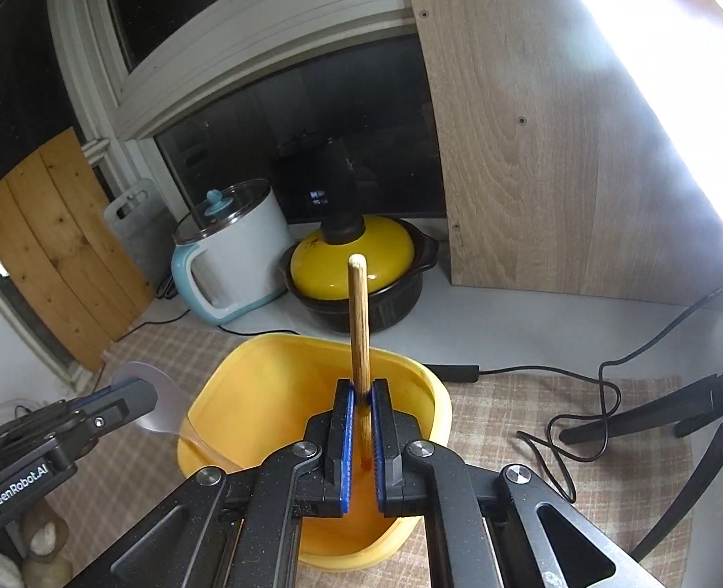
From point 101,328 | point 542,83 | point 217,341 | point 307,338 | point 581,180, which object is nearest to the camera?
point 307,338

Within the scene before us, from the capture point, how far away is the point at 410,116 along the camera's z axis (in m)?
0.38

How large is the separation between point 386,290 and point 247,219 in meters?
0.21

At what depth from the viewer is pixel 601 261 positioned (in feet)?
0.94

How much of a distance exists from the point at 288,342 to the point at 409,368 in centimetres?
8.0

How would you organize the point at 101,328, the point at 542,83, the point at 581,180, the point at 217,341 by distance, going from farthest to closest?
the point at 101,328 > the point at 217,341 > the point at 581,180 > the point at 542,83

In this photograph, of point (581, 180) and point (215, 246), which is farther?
point (215, 246)

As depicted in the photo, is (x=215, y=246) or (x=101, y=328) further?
(x=101, y=328)

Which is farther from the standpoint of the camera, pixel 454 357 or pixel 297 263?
pixel 297 263

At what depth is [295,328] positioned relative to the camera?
40.4 cm

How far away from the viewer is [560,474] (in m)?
0.19

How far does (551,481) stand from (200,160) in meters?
0.75

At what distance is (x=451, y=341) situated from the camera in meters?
0.33

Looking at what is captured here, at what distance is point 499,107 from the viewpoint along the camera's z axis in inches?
9.58

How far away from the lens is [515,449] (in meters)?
0.22

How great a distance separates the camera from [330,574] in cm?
17.6

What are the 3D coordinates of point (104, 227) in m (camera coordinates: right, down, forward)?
(-0.528, -0.145, 0.469)

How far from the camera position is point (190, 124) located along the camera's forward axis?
1.587 ft

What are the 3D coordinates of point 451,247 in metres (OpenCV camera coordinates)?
(0.107, -0.057, 0.361)

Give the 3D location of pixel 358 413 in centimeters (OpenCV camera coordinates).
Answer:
(-0.1, 4.8, 11.8)

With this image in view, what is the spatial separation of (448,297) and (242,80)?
440 millimetres

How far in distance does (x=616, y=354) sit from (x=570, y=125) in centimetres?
24.4

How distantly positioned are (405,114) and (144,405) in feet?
1.41
